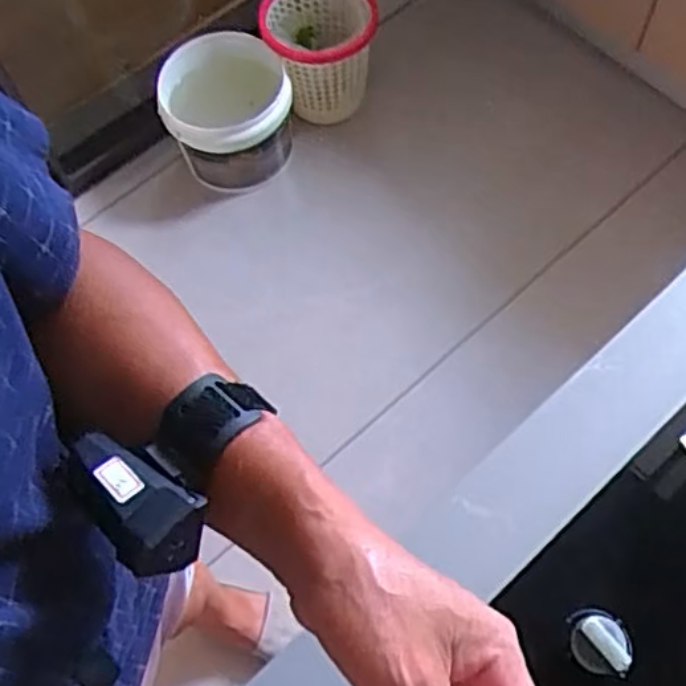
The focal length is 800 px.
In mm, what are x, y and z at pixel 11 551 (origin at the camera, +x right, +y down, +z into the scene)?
(-141, 89, 343)

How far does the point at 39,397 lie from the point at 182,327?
79mm

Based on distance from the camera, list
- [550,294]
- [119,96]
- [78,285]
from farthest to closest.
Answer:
[119,96], [550,294], [78,285]

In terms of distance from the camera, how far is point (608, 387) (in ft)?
2.269

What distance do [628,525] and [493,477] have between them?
0.116 m

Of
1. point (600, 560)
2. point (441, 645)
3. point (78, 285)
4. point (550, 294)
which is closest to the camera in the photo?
point (441, 645)

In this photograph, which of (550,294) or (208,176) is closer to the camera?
(550,294)

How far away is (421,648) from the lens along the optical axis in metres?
0.317

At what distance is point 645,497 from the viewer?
664 millimetres

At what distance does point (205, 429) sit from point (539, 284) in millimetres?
1326

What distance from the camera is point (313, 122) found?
1925mm

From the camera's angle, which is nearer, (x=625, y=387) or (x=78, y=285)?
(x=78, y=285)

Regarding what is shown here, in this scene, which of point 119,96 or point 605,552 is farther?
point 119,96

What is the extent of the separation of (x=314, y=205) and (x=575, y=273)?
0.603 metres

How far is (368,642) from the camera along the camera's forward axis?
12.59 inches

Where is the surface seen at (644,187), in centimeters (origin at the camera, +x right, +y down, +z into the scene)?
(59.6, -30.8, 156.6)

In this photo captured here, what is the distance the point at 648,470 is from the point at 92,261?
48.4cm

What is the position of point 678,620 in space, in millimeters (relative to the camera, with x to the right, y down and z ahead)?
(263, 217, 628)

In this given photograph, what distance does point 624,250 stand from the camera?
156.3 centimetres

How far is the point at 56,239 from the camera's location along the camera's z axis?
39.0 centimetres

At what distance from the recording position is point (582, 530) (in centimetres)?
66.6

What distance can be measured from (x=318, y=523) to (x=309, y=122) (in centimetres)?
169.3

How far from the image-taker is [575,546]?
0.665 m
